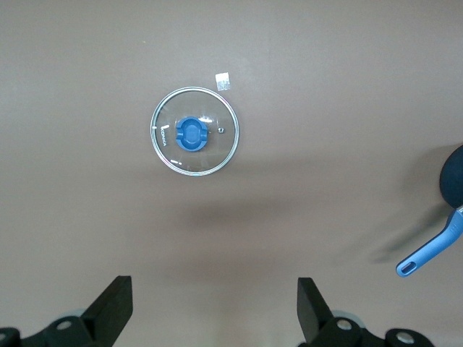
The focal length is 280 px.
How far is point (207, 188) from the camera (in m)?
0.57
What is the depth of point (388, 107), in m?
0.53
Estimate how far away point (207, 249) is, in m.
0.60
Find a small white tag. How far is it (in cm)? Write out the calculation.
Position in the image: (223, 79)
Edges: (221, 73), (224, 90)
Size in the image = √((224 - 221)² + (90 - 73)²) = 17 px
Physical size ≈ 3.3 cm
Depth = focal length · physical size / size in the image = 280 · 3.3 / 17 = 54.4 cm
